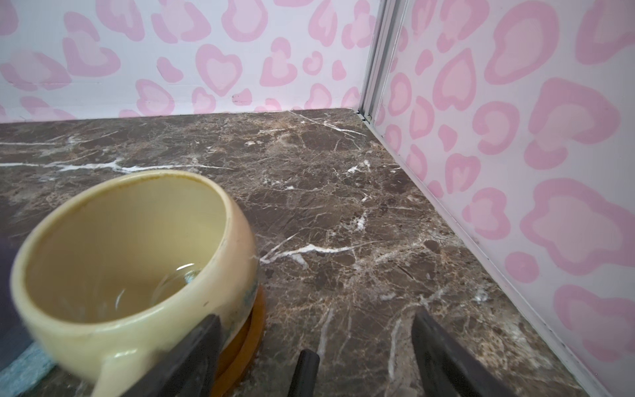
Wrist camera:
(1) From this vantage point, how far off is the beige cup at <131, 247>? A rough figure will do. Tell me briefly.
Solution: Depth: 14 cm.
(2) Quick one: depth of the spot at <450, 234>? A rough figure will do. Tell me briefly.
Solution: Roughly 25 cm.
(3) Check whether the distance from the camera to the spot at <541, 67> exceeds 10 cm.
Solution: yes
